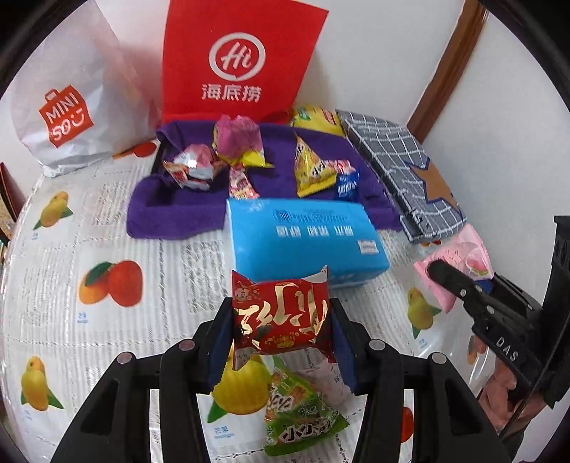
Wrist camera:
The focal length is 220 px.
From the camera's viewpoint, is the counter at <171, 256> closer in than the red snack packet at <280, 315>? no
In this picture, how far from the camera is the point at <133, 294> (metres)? Around 0.175m.
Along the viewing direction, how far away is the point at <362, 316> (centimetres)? Around 22.6cm.
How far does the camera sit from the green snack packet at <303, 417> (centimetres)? Estimated at 11.6cm.
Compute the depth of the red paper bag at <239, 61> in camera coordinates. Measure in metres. 0.233m or so.
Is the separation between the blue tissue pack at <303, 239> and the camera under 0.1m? no
